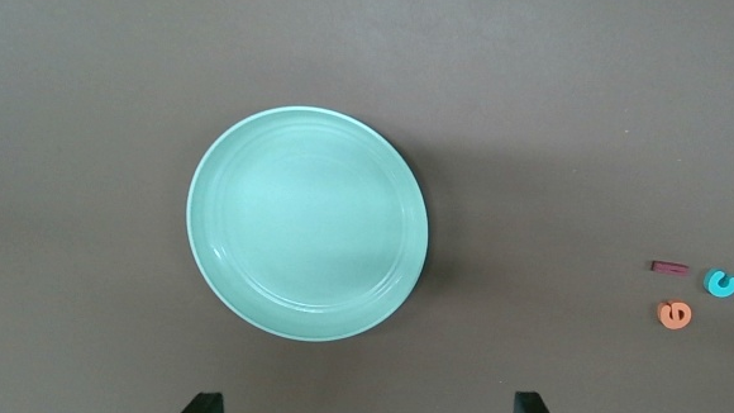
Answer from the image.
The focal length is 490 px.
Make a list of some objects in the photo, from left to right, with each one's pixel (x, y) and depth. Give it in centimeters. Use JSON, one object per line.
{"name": "turquoise plate", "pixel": [308, 223], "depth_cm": 41.5}
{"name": "colorful foam letter", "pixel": [666, 267], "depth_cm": 40.7}
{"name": "colorful foam letter", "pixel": [675, 314], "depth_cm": 41.6}

